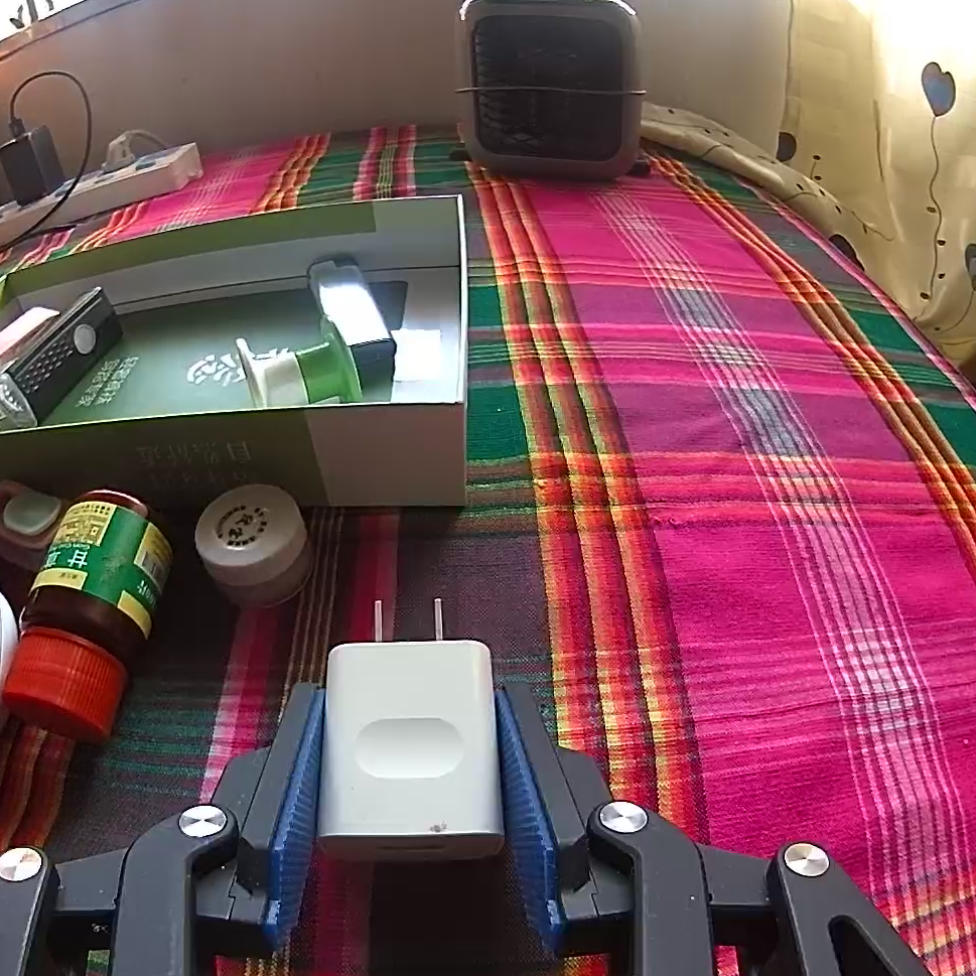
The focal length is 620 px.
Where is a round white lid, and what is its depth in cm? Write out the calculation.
Position in the image: (248, 531)
Edges: (197, 551), (302, 519)
Apparent span = sqrt((302 - 197)^2 + (551 - 519)^2) = 110 px
Real span ≈ 2.7 cm
Depth = focal length * real span / apparent span = 620 * 2.7 / 110 = 15.2 cm
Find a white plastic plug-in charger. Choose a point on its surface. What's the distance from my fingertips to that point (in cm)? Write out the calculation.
Where the fingertips would meet: pixel (409, 717), depth ≈ 12.9 cm
White plastic plug-in charger: pixel (410, 717), depth ≈ 11.0 cm
Ahead = object depth - fingertip depth = 11.0 - 12.9 = -1.9 cm
Right of the fingertips ≈ 0.0 cm
Down from the fingertips ≈ -0.5 cm
Straight-line distance = sqrt(ahead^2 + right^2 + down^2) = sqrt((-1.9)^2 + 0.0^2 + (-0.5)^2) = 2.0 cm
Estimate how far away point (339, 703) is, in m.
0.113
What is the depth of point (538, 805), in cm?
8.2
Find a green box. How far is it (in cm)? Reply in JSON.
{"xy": [175, 440], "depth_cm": 15.3}
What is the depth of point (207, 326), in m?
0.245
